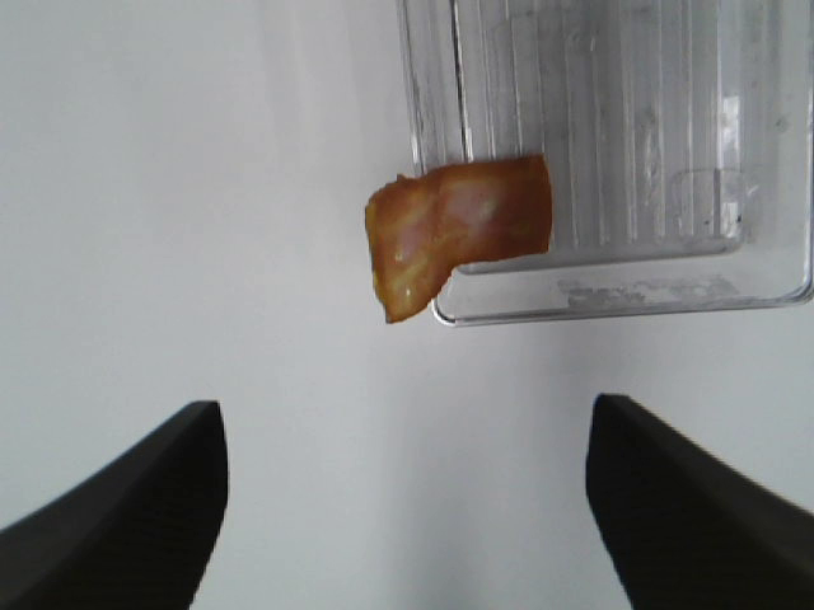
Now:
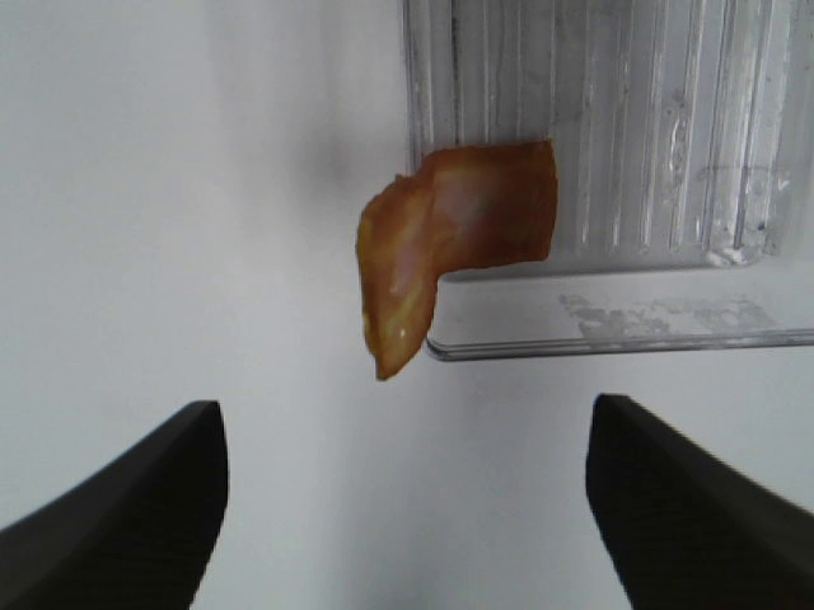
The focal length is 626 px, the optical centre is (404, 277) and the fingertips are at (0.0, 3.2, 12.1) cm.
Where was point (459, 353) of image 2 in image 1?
[466, 322]
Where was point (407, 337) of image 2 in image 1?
[412, 296]
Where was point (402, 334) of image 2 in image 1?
[407, 293]
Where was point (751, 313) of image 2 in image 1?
[720, 287]
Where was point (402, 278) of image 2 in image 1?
[406, 251]
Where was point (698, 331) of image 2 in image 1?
[669, 300]
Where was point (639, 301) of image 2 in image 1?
[625, 282]
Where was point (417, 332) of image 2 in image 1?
[422, 295]
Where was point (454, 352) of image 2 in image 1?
[462, 321]
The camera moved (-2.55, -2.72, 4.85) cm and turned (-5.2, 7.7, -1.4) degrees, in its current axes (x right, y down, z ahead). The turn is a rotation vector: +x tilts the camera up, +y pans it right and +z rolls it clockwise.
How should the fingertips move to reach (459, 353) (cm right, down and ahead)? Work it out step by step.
Same point in image 1: (466, 322)
Lens distortion: small
With the camera's turn undone = (466, 322) rotated by (5.2, -7.7, 1.4) degrees = (381, 265)
Disparity in y = 265 - 353 = -88 px
Pixels from centre = 265 - 277 = -12 px
Depth = (focal length * move down - pixels from centre * move ahead) / disparity = (626 * (-2.72) - (-12) * 4.85) / (-88) = (-1702.72 - (-58.2)) / (-88) = -1644.52 / (-88) = 18.7 cm
Right of the camera = (x - centre x) * depth / focal length = (459 - 404) * 18.7 / 626 = 1.6 cm
Down from the camera = (y - centre y) * depth / focal length = (353 - 277) * 18.7 / 626 = 2.3 cm
From the fingertips = (right, down, depth) - fingertips = (1.6, 2.3, 18.7) - (0.0, 3.2, 12.1) = (1.6, -0.9, 6.6) cm
Between the fingers? no
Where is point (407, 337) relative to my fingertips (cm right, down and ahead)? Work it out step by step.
Same point in image 1: (412, 296)
Lens distortion: small
With the camera's turn undone = (412, 296) rotated by (5.2, -7.7, 1.4) degrees = (328, 238)
Disparity in y = 238 - 337 = -99 px
Pixels from centre = 238 - 277 = -39 px
Depth = (focal length * move down - pixels from centre * move ahead) / disparity = (626 * (-2.72) - (-39) * 4.85) / (-99) = (-1702.72 - (-189.15)) / (-99) = -1513.57 / (-99) = 15.3 cm
Right of the camera = (x - centre x) * depth / focal length = (407 - 404) * 15.3 / 626 = 0.1 cm
Down from the camera = (y - centre y) * depth / focal length = (337 - 277) * 15.3 / 626 = 1.5 cm
From the fingertips = (right, down, depth) - fingertips = (0.1, 1.5, 15.3) - (0.0, 3.2, 12.1) = (0.1, -1.7, 3.2) cm
Between the fingers? no
